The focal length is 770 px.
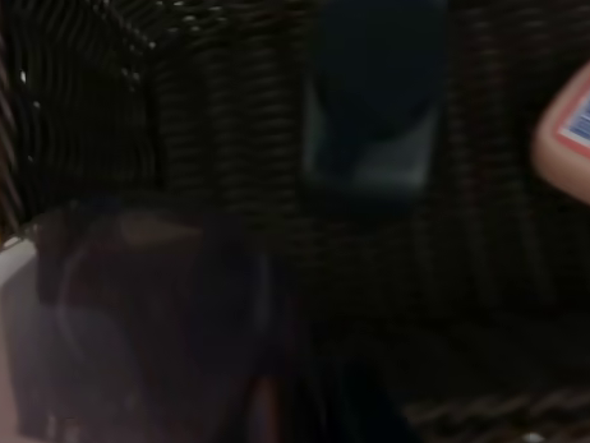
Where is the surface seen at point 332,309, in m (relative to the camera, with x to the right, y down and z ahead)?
(0.014, 0.033, 0.293)

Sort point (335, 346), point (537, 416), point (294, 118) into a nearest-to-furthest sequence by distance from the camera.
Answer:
1. point (537, 416)
2. point (335, 346)
3. point (294, 118)

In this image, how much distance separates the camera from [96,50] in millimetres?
273

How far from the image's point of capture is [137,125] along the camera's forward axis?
0.973ft

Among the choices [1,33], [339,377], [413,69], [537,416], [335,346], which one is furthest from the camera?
[335,346]

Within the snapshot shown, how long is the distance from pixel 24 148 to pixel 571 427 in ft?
0.545

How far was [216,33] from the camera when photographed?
1.006ft

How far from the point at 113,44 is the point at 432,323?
0.513 ft

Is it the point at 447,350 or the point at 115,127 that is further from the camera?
the point at 115,127

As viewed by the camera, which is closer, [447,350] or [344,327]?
[447,350]

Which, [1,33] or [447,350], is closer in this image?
[1,33]

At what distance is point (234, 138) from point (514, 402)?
153mm

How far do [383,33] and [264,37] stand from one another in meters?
0.145

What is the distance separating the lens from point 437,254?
0.293 m

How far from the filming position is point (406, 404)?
0.671 feet

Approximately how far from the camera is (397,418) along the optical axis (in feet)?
0.325

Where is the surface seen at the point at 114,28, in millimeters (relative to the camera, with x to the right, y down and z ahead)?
(-67, -71, 284)

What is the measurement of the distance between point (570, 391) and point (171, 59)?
19.4 cm

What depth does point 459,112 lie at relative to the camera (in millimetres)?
298

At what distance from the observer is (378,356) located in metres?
0.259

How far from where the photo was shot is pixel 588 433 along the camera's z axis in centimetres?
19.3

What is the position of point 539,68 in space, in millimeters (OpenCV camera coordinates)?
(94, -59, 298)

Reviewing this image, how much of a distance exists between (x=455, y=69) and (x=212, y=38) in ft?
0.316
